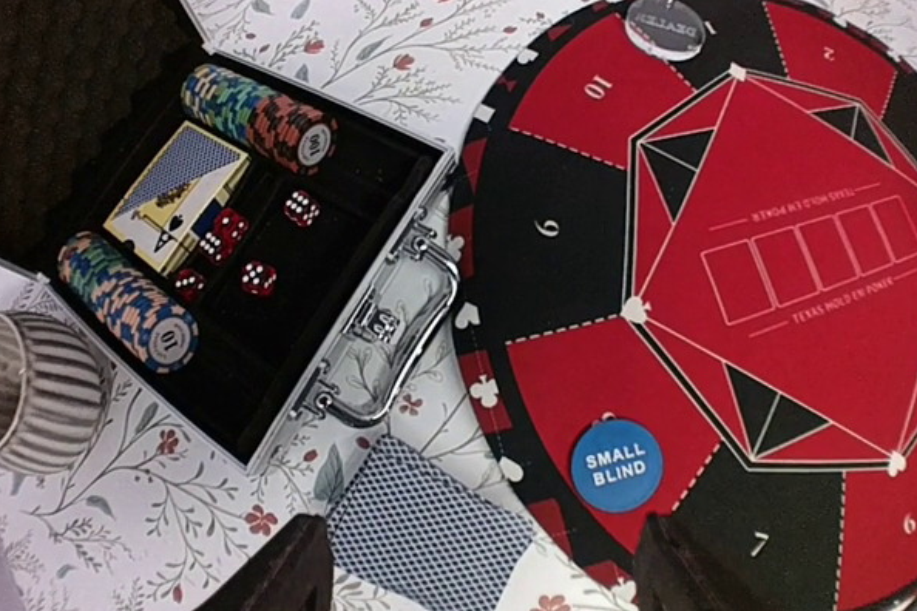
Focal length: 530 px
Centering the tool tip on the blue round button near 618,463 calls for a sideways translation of 6.9 centimetres to the right.
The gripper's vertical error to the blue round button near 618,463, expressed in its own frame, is 10.8 centimetres down.
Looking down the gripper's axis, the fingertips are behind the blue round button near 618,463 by 12.5 centimetres.
